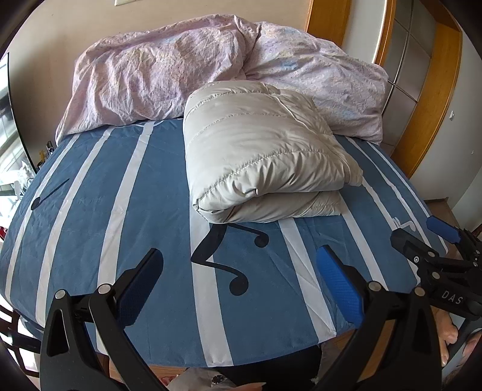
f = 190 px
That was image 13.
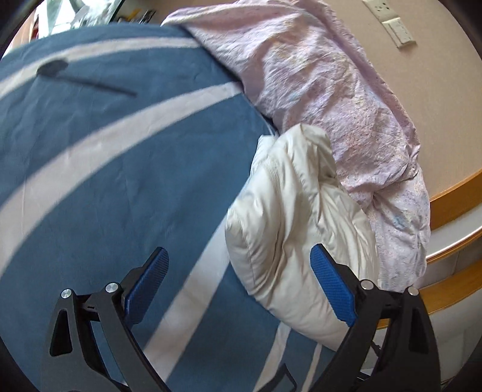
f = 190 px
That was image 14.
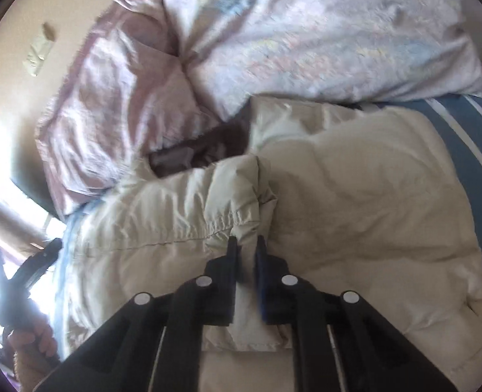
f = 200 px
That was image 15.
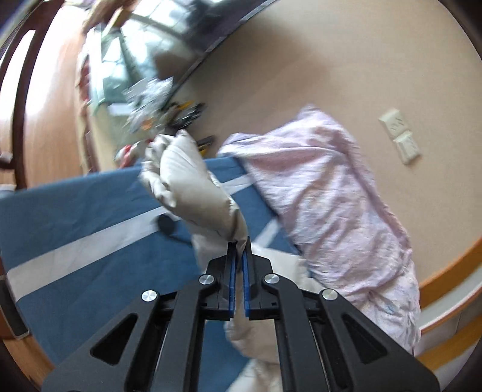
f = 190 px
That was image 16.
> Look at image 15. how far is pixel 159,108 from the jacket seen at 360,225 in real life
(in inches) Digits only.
11.6
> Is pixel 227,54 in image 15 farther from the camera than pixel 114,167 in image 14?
yes
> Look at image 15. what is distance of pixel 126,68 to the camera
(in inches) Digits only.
9.0
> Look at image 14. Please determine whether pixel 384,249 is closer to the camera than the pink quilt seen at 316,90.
no
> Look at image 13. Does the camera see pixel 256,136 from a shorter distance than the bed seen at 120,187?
yes
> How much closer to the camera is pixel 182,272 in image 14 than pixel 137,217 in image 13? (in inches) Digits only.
4.8
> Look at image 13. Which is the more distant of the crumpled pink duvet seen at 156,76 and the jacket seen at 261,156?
crumpled pink duvet
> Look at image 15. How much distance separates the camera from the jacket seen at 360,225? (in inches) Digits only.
4.9
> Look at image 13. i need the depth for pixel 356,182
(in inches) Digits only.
10.6
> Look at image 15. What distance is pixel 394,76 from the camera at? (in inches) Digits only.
6.7
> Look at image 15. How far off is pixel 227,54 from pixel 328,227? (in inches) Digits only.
9.8
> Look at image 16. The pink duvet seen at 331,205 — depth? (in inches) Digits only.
16.6
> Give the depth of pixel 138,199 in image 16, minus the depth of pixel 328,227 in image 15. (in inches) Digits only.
3.1
